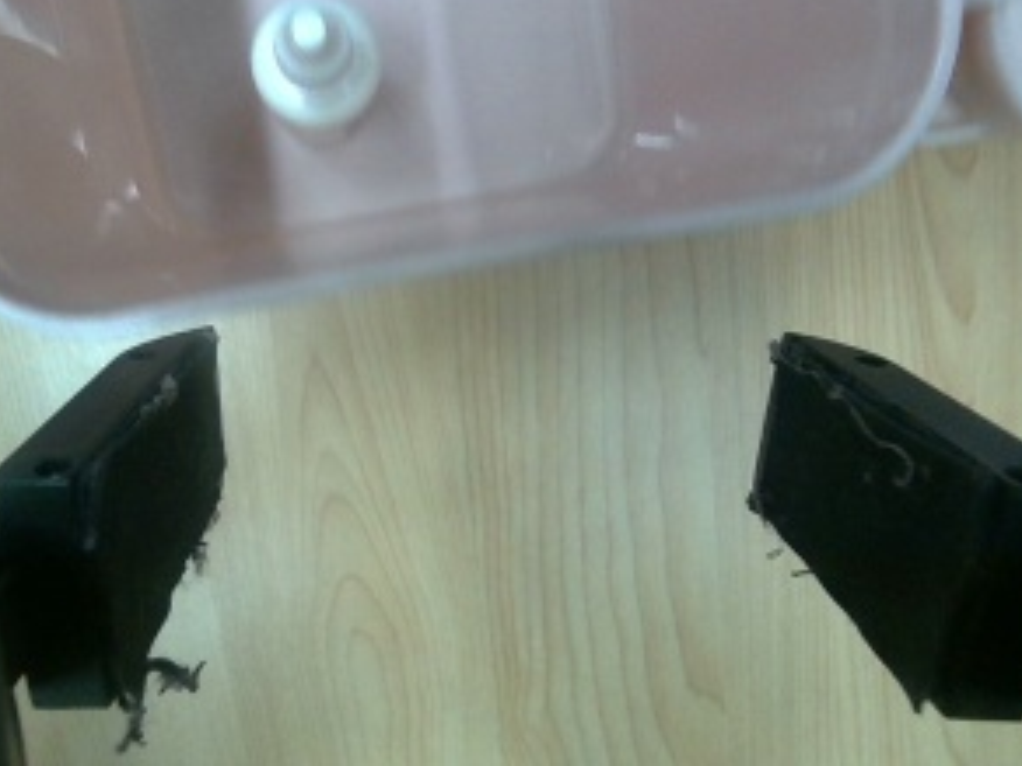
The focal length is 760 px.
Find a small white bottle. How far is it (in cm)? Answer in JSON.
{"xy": [316, 57], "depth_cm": 22.6}
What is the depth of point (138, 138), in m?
0.226
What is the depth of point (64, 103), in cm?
22.2
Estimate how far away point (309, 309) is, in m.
0.241
